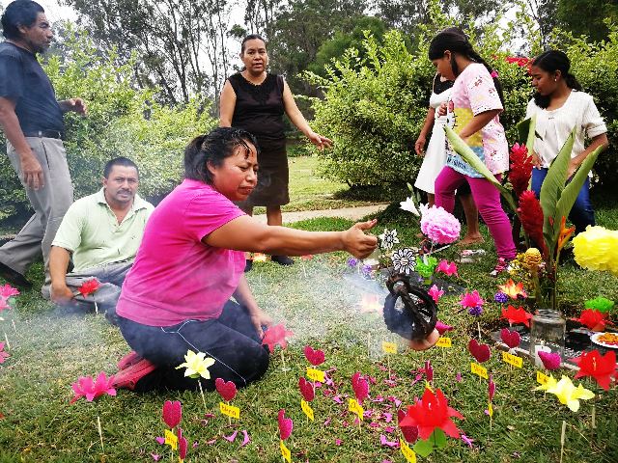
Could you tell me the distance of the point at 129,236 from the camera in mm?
3512

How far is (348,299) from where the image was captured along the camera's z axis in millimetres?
3301

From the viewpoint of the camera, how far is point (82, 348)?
110 inches

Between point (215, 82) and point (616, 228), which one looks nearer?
point (616, 228)

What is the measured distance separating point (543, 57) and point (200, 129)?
5.00 m

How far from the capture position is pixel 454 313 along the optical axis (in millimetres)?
2834

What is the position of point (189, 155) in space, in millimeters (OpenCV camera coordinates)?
(-538, -342, 2146)

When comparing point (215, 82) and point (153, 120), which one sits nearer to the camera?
point (153, 120)

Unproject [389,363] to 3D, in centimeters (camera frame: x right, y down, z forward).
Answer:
(38, 62, 225)

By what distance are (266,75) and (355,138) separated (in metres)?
1.89

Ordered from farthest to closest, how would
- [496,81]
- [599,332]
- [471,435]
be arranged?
[496,81] > [599,332] > [471,435]

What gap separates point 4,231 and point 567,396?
213 inches

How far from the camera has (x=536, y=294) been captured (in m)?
2.17

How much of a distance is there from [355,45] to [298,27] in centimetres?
889

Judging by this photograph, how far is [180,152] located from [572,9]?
1531 cm

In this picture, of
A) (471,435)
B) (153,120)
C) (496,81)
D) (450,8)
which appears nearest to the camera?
(471,435)

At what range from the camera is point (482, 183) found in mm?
3465

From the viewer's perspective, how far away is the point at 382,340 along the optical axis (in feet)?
8.42

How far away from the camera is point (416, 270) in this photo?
305cm

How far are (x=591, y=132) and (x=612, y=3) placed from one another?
14427mm

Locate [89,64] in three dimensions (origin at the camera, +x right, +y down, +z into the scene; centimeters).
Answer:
(-234, -179, 507)

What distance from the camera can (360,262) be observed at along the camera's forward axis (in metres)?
3.83

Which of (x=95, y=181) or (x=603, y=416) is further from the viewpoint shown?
(x=95, y=181)
